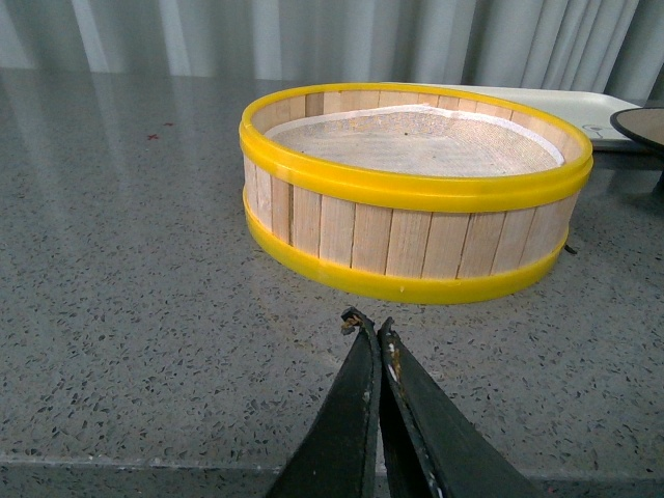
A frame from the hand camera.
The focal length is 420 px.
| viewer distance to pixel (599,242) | 10.7 inches. |
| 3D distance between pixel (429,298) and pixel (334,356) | 2.3 inches. |
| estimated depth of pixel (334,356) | 7.0 inches. |
